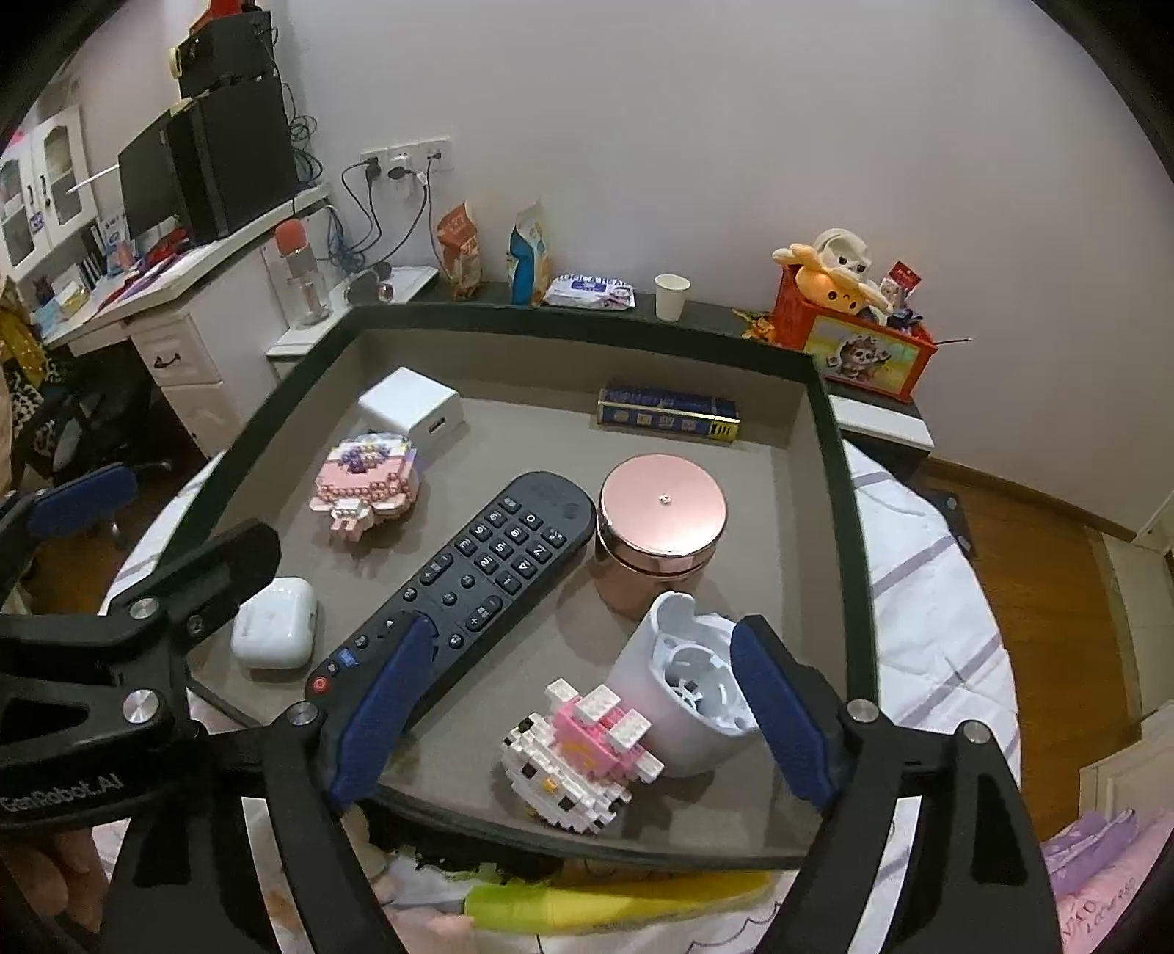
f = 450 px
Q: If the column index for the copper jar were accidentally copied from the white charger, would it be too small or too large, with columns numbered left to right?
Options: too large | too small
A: too small
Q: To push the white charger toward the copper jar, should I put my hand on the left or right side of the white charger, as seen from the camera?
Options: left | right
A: left
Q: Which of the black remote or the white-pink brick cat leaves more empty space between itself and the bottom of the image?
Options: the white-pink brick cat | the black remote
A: the black remote
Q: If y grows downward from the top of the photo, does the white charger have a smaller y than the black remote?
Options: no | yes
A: yes
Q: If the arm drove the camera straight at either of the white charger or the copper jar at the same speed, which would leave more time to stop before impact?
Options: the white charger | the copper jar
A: the white charger
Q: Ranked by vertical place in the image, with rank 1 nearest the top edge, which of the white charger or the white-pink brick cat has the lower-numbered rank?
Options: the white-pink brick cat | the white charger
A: the white charger
